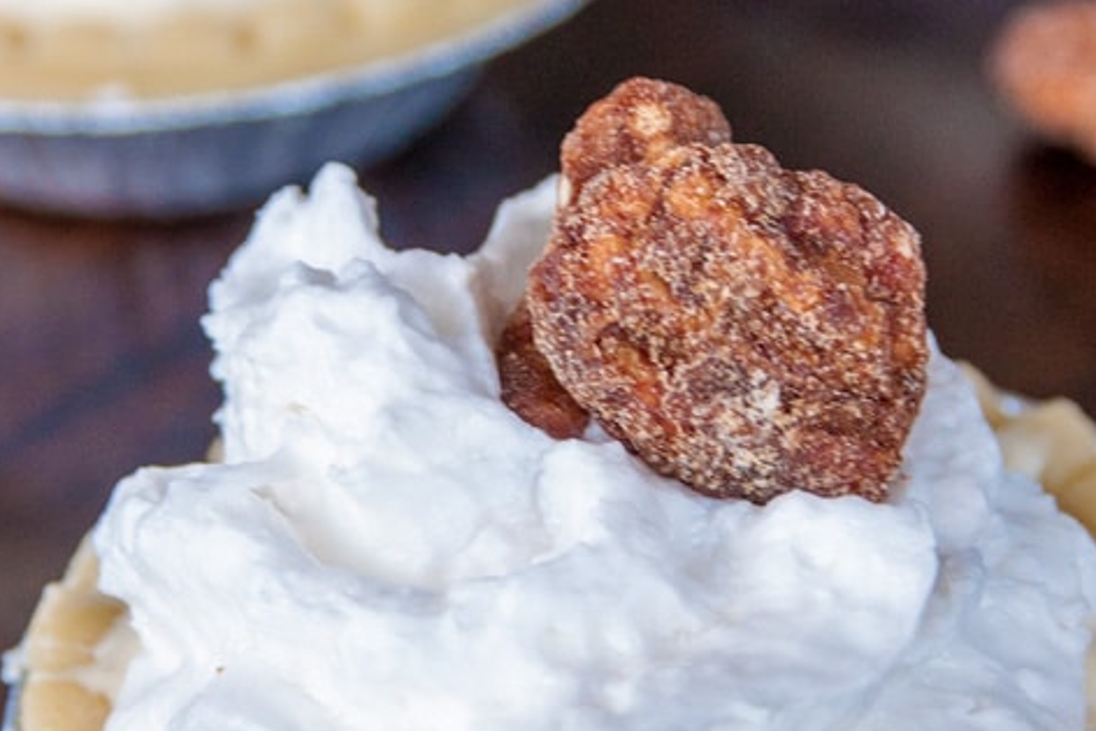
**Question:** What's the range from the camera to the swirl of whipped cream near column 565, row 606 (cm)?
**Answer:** 26.3 cm.

